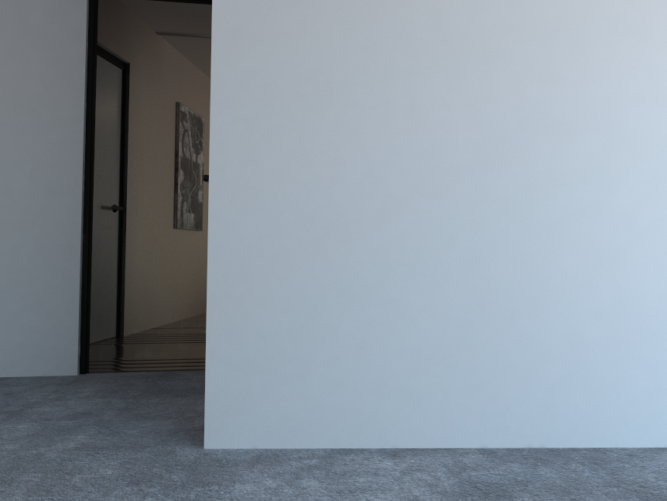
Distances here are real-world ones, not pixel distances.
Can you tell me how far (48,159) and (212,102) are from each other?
1792mm

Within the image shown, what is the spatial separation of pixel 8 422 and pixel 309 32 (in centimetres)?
184

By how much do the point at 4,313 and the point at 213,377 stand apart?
1922mm

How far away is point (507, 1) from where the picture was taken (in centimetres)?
223

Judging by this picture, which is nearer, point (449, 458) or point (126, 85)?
point (449, 458)

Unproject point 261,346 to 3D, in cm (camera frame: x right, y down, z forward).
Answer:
(-23, 32, 232)

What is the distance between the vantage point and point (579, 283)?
220cm

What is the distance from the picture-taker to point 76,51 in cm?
379

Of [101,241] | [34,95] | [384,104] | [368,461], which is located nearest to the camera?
[368,461]

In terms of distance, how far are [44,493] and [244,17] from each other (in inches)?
60.9

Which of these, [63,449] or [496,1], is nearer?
[496,1]

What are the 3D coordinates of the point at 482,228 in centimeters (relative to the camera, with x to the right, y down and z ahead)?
(50, -7, 224)

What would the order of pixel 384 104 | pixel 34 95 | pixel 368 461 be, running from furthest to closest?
pixel 34 95 → pixel 384 104 → pixel 368 461

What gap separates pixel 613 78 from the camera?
2194 mm

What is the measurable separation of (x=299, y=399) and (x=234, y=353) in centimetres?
26

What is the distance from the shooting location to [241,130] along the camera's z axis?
233 cm

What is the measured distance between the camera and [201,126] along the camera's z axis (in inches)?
281

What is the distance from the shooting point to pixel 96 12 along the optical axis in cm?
385

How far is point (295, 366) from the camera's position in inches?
90.9

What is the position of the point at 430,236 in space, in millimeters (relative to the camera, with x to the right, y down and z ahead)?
(324, -46, 2261)

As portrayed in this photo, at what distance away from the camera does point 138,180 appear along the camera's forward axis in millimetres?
5684

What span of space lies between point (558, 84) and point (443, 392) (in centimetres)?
111

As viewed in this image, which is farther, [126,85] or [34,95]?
[126,85]
